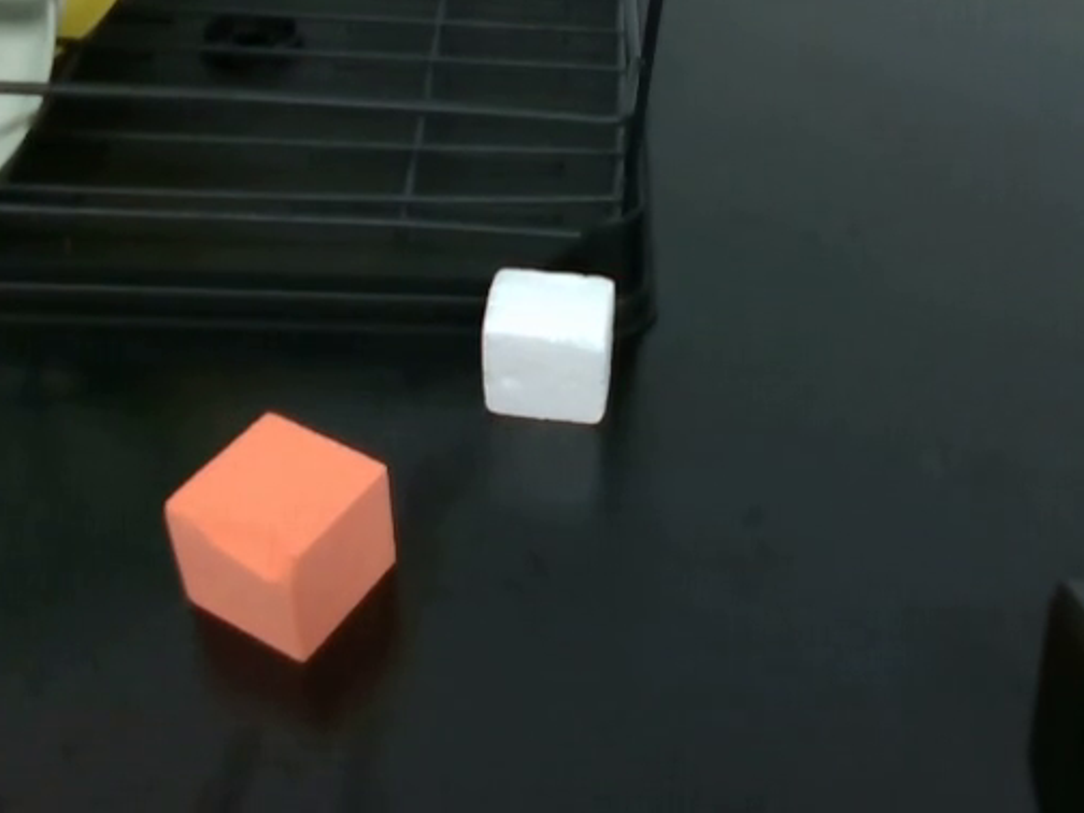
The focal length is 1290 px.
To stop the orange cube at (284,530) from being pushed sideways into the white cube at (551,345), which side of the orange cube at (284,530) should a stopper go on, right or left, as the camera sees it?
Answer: right
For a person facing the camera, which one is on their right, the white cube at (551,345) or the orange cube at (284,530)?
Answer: the orange cube
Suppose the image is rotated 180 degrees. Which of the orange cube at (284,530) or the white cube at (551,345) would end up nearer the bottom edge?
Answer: the white cube
